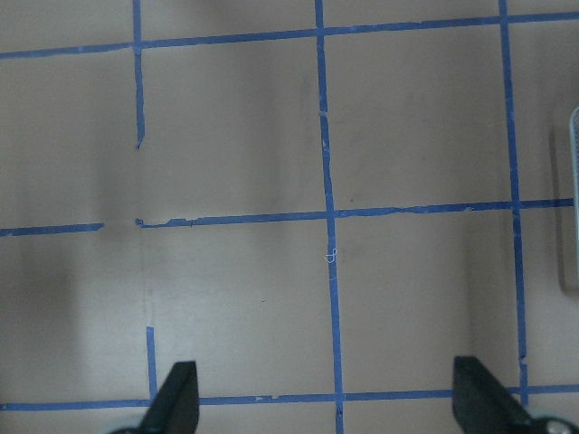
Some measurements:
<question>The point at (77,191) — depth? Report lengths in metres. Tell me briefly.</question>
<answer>0.56 m from the camera.</answer>
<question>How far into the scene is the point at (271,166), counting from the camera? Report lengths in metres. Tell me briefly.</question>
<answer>About 0.55 m.</answer>
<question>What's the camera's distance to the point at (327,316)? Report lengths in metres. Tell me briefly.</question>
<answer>Roughly 0.55 m.</answer>
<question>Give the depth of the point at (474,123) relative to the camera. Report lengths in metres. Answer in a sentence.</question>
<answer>That's 0.54 m.</answer>
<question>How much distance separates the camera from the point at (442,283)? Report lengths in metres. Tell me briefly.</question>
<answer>About 0.54 m.</answer>
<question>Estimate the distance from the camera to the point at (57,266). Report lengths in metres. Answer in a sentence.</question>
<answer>Its depth is about 0.56 m.</answer>
